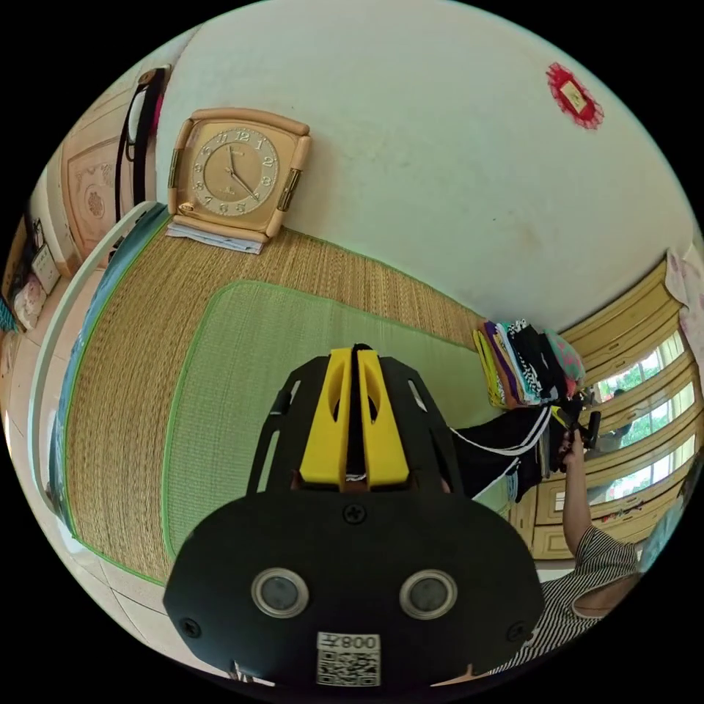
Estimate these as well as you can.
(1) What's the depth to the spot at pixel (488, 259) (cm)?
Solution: 73.6 cm
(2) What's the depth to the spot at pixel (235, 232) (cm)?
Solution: 50.3 cm
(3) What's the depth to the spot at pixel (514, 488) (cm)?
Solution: 65.8 cm
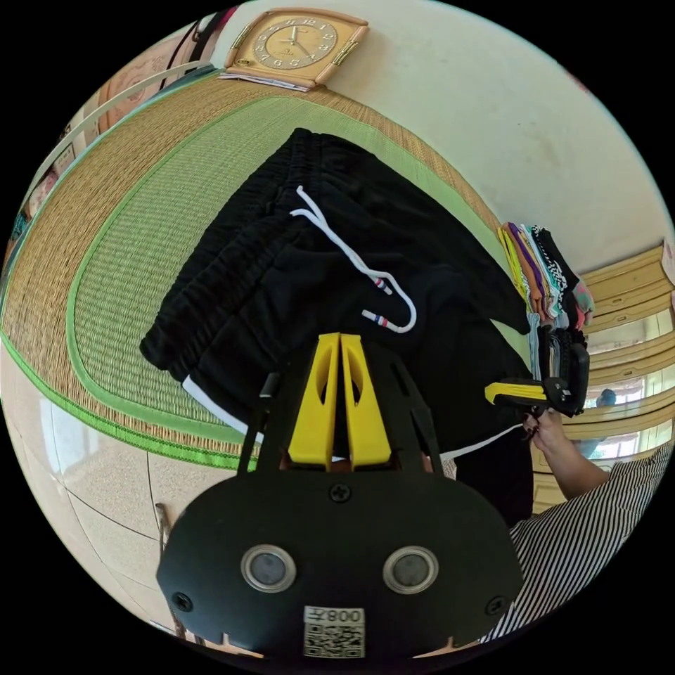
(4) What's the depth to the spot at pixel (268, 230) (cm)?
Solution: 18.3 cm
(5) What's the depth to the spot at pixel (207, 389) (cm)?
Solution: 13.7 cm
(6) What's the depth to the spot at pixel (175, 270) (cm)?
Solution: 14.7 cm
